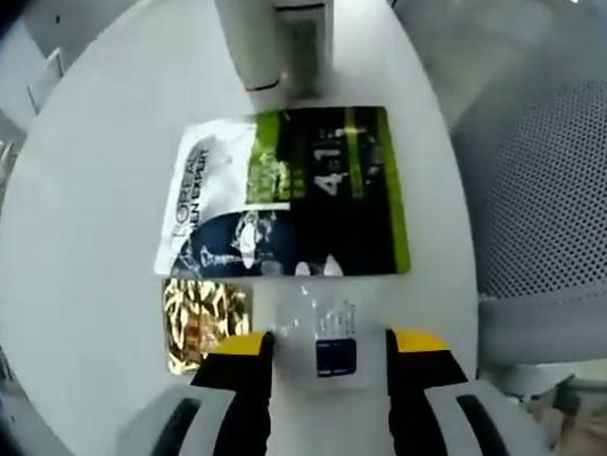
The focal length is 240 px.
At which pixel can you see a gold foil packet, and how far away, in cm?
[204, 318], 13.0 cm

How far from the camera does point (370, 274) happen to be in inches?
5.03

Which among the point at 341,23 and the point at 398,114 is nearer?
the point at 398,114

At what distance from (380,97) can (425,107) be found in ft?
0.12

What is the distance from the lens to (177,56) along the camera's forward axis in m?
0.22

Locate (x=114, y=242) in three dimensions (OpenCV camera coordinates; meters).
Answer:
(-0.157, 0.011, 0.153)

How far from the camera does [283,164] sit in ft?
0.49

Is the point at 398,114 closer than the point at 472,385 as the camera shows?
No

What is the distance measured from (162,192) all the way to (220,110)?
0.266ft

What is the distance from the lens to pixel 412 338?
8.2 cm

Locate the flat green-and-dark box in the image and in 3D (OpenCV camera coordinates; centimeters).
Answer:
(292, 194), at (-0.7, -2.0, 14.3)

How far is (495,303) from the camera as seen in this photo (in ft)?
0.36

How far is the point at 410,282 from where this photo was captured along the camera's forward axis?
125mm

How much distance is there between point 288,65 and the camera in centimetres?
12.7

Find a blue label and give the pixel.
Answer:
(331, 348)

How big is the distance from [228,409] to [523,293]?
156mm

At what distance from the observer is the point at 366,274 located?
0.13 meters

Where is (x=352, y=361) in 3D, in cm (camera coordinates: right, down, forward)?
(2.6, 7.4, 11.6)

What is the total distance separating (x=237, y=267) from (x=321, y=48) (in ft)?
0.48

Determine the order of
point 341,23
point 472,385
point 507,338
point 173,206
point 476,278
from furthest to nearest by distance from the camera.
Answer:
point 341,23 → point 173,206 → point 476,278 → point 507,338 → point 472,385
